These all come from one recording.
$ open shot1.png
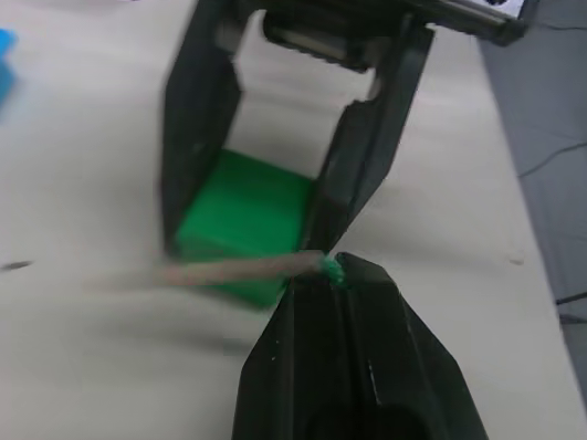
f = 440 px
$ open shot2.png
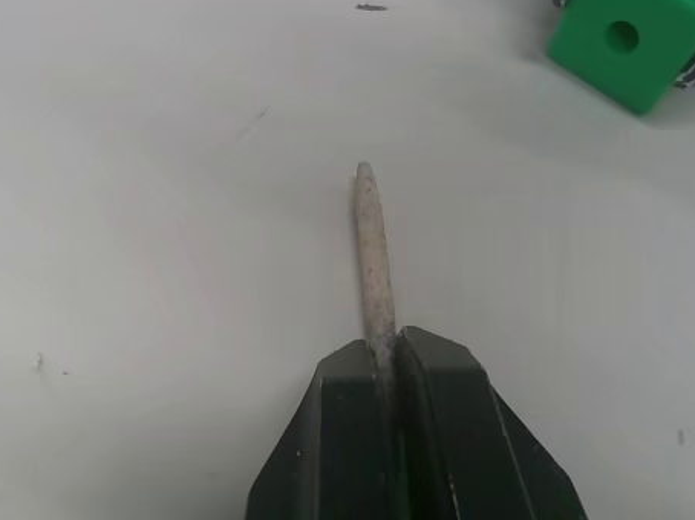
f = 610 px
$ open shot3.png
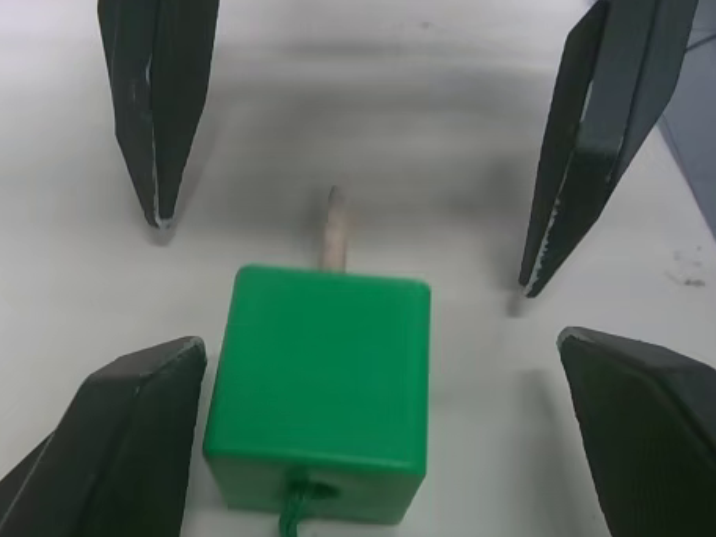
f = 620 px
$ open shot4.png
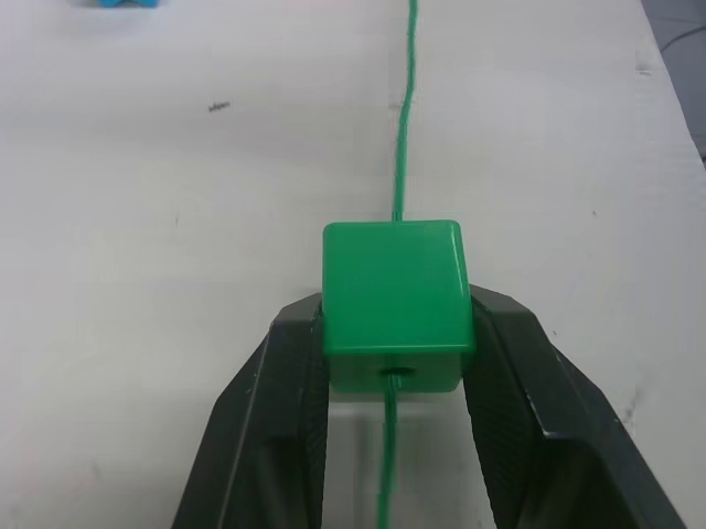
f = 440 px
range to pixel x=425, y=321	80 mm
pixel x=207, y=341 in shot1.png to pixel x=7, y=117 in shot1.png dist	115 mm
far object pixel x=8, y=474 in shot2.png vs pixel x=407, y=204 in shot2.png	pixel x=407, y=204 in shot2.png
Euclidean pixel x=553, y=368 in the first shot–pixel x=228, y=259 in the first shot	100 mm
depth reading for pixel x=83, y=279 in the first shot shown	122 mm
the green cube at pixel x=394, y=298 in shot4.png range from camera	83 mm
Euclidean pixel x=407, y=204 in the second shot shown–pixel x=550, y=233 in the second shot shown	29 mm
